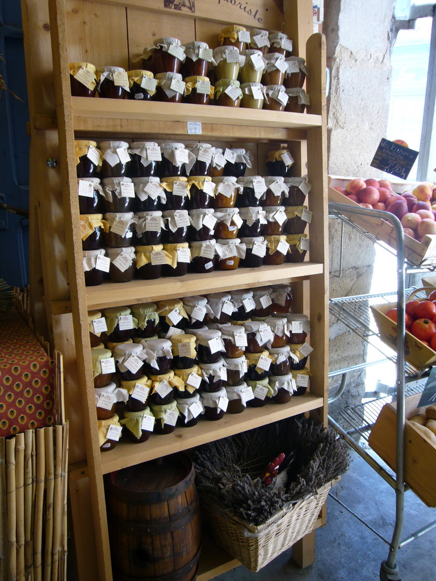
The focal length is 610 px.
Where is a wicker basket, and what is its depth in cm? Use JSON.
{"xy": [268, 532], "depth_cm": 179.6}
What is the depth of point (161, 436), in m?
1.902
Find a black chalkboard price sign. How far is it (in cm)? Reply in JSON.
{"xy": [394, 159], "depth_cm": 244.8}
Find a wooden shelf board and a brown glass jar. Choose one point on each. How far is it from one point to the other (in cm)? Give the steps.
Wooden shelf board: pixel (194, 285), depth ≈ 182.0 cm
Brown glass jar: pixel (85, 80), depth ≈ 166.9 cm
Offset across the image ≈ 62.6 cm
Depth offset = 182.0 − 166.9 = 15.1 cm
Distance = √(offset across the image² + depth offset²) = √(62.6² + 15.1²) = 64.4 cm
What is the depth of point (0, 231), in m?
2.418
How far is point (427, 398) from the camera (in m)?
2.145
